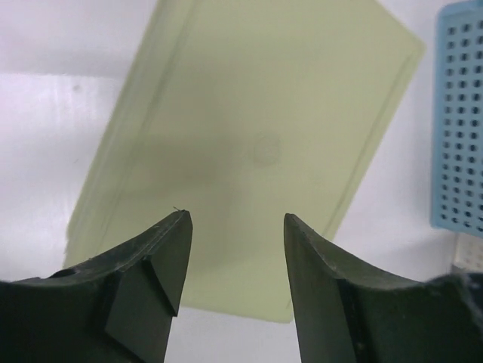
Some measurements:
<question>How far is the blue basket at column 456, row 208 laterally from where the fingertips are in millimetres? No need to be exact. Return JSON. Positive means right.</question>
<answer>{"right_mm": 282}</answer>
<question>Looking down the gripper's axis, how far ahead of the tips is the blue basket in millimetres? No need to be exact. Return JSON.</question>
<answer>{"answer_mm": 138}</answer>
